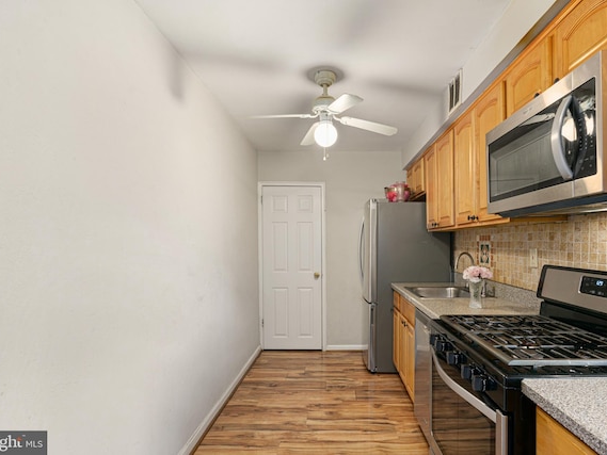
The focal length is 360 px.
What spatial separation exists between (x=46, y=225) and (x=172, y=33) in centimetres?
132

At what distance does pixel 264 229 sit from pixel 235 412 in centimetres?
219

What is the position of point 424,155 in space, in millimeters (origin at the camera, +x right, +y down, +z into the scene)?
(1217, -731, 3570)

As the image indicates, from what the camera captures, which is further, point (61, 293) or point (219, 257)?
point (219, 257)

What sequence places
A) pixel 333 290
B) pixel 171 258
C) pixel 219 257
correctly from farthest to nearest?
pixel 333 290 > pixel 219 257 > pixel 171 258

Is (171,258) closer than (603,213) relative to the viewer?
No

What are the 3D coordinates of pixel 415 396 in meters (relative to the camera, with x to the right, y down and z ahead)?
(0.77, 1.17, 2.44)

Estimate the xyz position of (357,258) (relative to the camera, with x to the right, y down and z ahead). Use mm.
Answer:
(683, 386, 4449)

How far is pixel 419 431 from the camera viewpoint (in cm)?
252

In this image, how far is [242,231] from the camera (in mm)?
3702

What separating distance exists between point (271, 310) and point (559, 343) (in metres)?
3.46

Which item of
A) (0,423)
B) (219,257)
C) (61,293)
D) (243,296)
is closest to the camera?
(0,423)

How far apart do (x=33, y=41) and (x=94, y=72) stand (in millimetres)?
277

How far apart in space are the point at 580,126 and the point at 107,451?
6.93 ft

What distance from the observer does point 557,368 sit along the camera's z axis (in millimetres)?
1181

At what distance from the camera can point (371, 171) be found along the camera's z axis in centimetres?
446

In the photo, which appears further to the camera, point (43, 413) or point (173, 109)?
point (173, 109)

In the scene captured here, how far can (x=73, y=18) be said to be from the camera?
1.30 m

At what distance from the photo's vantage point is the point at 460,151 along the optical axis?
8.41ft

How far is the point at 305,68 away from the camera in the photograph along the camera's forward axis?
2323 millimetres

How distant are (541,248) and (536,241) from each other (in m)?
0.07

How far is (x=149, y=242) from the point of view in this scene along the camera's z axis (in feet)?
5.99

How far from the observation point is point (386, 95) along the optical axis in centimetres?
276
